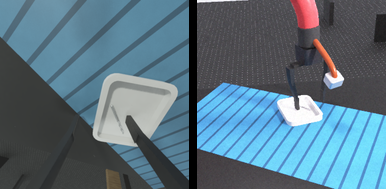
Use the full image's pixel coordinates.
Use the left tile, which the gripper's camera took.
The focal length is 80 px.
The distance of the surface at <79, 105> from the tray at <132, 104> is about 8 cm.
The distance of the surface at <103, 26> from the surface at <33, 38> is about 8 cm.
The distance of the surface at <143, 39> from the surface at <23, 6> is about 13 cm.
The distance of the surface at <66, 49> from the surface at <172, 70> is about 13 cm.
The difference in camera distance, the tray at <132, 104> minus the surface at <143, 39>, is 3 cm.
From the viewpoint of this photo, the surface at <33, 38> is 9 cm away.
